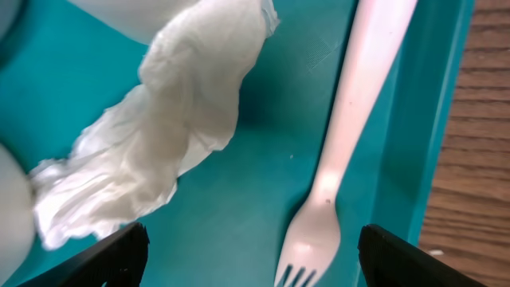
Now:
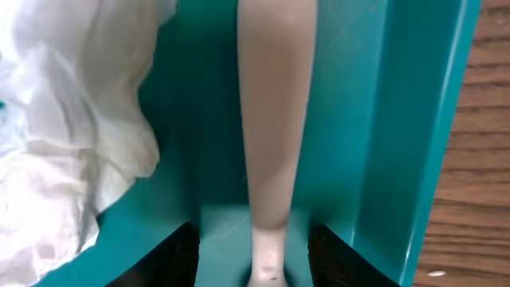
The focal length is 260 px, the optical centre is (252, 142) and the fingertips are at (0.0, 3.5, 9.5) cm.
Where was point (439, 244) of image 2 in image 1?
[438, 226]
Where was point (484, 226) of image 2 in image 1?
[474, 214]
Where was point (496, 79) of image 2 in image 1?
[481, 97]
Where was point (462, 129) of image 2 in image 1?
[456, 133]
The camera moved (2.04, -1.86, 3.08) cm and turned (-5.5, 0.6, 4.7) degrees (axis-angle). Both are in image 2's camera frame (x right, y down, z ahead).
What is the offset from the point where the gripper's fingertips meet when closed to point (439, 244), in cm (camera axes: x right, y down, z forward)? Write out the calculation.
Match in image 1: (438, 226)
Lens distortion: small
Without the rotation = (438, 226) rotated by (5.5, -0.6, -4.7) degrees = (435, 184)
Parallax in y = 184 - 244 = -60 px
Pixels from centre = 184 - 142 = 42 px
Depth = (focal length × move down - pixels from centre × move ahead) / parallax = (260 × (-1.86) - 42 × 3.08) / (-60) = (-483.6 - 129.36) / (-60) = -612.96 / (-60) = 10.2 cm
Right of the camera = (x - centre x) × depth / focal length = (439 - 252) × 10.2 / 260 = 7.3 cm
Down from the camera = (y - centre y) × depth / focal length = (244 - 142) × 10.2 / 260 = 4.0 cm
From the fingertips = (right, down, depth) - fingertips = (7.3, 4.0, 10.2) - (0.0, 3.5, 9.5) = (7.3, 0.5, 0.7) cm
Would closing now pinch that exact spot? no
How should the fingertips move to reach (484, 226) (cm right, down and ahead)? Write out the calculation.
Match in image 1: (474, 214)
Lens distortion: small
Without the rotation = (474, 214) rotated by (5.5, -0.6, -4.7) degrees = (469, 170)
Parallax in y = 170 - 226 = -56 px
Pixels from centre = 170 - 142 = 28 px
Depth = (focal length × move down - pixels from centre × move ahead) / parallax = (260 × (-1.86) - 28 × 3.08) / (-56) = (-483.6 - 86.24) / (-56) = -569.84 / (-56) = 10.2 cm
Right of the camera = (x - centre x) × depth / focal length = (484 - 252) × 10.2 / 260 = 9.1 cm
Down from the camera = (y - centre y) × depth / focal length = (226 - 142) × 10.2 / 260 = 3.3 cm
From the fingertips = (right, down, depth) - fingertips = (9.1, 3.3, 10.2) - (0.0, 3.5, 9.5) = (9.1, -0.2, 0.7) cm
Would closing now pinch that exact spot? no
